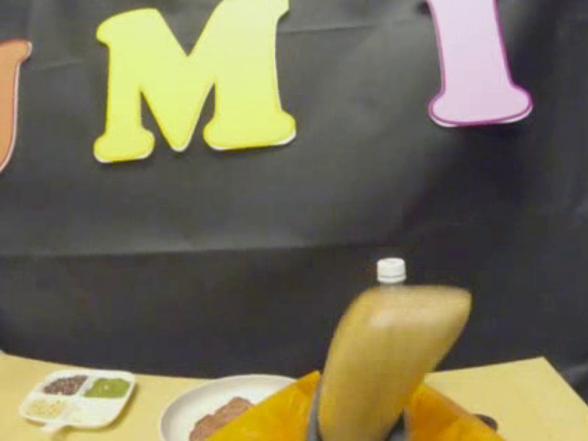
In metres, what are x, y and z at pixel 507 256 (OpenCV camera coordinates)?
(0.347, 0.070, 0.673)

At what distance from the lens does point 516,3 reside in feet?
1.902

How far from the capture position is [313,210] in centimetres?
69.6

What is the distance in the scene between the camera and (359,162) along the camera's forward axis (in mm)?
676

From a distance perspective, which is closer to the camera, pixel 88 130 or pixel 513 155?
pixel 513 155

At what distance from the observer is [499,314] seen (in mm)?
692

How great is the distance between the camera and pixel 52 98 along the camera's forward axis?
70.3 centimetres

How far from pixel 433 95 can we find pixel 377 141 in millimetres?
120

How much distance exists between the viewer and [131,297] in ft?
2.420

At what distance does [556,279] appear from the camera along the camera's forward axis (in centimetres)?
66.6

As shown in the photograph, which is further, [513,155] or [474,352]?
[474,352]

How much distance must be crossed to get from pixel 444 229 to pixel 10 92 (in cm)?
84.4

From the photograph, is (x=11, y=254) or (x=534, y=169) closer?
(x=534, y=169)

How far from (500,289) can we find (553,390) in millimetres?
262

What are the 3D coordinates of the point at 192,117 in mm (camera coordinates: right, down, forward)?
(-170, -187, 703)

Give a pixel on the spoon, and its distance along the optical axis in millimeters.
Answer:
(379, 360), 94 millimeters

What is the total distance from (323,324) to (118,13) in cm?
71.9

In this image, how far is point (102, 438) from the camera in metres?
0.441
